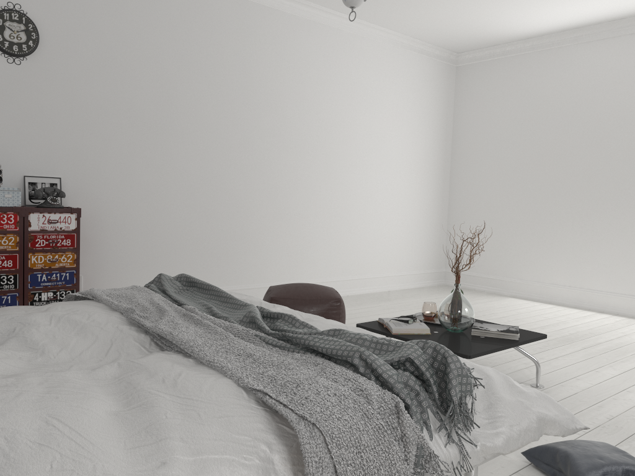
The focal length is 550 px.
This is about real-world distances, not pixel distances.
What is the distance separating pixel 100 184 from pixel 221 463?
144 inches

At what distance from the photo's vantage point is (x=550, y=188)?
248 inches

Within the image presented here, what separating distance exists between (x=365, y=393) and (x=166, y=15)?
416 centimetres

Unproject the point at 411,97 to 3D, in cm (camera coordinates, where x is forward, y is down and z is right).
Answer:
(671, -171, 115)

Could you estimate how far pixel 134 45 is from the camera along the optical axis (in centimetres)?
446

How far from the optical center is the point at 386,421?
1.38 metres

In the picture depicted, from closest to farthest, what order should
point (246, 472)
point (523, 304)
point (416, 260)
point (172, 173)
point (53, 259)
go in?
point (246, 472) → point (53, 259) → point (172, 173) → point (523, 304) → point (416, 260)

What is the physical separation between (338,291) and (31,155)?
337 centimetres

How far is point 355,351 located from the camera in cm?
158

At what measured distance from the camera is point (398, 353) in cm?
169

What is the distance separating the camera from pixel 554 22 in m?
5.79

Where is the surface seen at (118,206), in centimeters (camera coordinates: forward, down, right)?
(448, -26, -162)

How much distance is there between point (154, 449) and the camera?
1.16 meters

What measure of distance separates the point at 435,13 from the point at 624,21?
192 cm

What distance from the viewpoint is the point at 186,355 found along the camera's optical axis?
6.04 feet

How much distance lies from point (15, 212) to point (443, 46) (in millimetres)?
5242

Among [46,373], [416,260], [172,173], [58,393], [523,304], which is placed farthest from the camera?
[416,260]

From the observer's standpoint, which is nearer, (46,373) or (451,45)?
(46,373)

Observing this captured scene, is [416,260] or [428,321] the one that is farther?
[416,260]

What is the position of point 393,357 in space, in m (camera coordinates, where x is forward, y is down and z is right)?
(1.66, 0.36, 0.23)

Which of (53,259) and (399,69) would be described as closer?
(53,259)

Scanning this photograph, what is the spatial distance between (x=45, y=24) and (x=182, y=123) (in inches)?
49.0

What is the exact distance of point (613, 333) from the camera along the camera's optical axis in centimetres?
483
